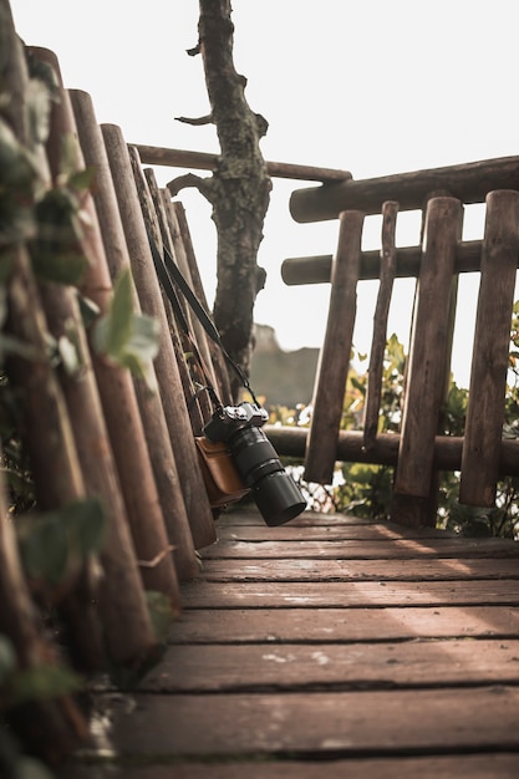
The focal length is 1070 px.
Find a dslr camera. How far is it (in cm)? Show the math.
Pixel: (257, 461)
Edge pixels: (224, 406), (290, 519)
Apparent span = √((290 - 224)² + (519 - 406)²) = 131 px
Physical span ≈ 25.1 cm
Depth = focal length · physical span / apparent span = 1070 · 25.1 / 131 = 205.0 cm
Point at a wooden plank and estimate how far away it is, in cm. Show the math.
Pixel: (426, 359)
Edge pixels: (408, 523), (443, 197)
Apparent span = √((443 - 408)² + (523 - 197)²) = 328 px
Physical span ≈ 77.5 cm
Depth = focal length · physical span / apparent span = 1070 · 77.5 / 328 = 252.8 cm
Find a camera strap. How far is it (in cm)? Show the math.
Pixel: (199, 311)
Edge pixels: (148, 233), (257, 405)
Apparent span = √((257 - 148)² + (405 - 233)²) = 204 px
Physical span ≈ 42.6 cm
Depth = focal length · physical span / apparent span = 1070 · 42.6 / 204 = 223.4 cm
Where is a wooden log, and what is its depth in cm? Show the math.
Pixel: (117, 382)
Edge pixels: (42, 49), (172, 606)
Apparent span = √((172 - 42)² + (606 - 49)²) = 572 px
Physical span ≈ 86.8 cm
Depth = focal length · physical span / apparent span = 1070 · 86.8 / 572 = 162.4 cm
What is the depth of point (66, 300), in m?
1.465
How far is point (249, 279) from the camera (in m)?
2.863
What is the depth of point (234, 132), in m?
2.834
